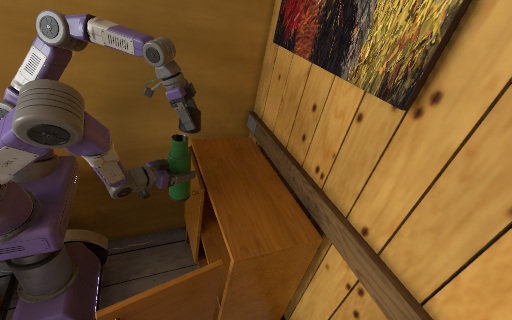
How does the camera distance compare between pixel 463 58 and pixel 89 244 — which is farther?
pixel 89 244

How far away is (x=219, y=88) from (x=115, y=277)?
4.047 ft

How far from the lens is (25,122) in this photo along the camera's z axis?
1.270 feet

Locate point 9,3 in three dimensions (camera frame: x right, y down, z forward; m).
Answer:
(-0.826, -0.525, 0.821)

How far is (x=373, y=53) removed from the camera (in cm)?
62.7

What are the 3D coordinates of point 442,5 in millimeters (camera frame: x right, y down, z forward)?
(365, -303, 480)

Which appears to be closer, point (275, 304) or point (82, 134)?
point (82, 134)

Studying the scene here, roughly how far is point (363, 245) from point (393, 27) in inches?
23.50

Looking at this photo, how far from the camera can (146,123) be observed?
4.084 feet

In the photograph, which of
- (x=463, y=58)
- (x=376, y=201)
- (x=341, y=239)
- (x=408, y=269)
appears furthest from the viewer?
(x=341, y=239)

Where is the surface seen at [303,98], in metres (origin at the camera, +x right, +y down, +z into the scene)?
(0.196, -0.254, 1.012)

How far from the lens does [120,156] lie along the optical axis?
129.0cm

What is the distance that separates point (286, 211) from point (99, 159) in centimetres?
65.7

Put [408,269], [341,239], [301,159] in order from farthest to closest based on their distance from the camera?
[301,159] → [341,239] → [408,269]

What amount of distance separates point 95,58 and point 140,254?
1.164 m

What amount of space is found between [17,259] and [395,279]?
1.198 m

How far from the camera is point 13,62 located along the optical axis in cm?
90.9

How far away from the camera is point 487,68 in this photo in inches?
18.61

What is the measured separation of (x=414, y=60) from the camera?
0.535 m

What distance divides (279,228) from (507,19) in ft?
2.490

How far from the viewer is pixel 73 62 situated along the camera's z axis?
3.220 ft

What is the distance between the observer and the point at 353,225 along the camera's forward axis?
0.809 m
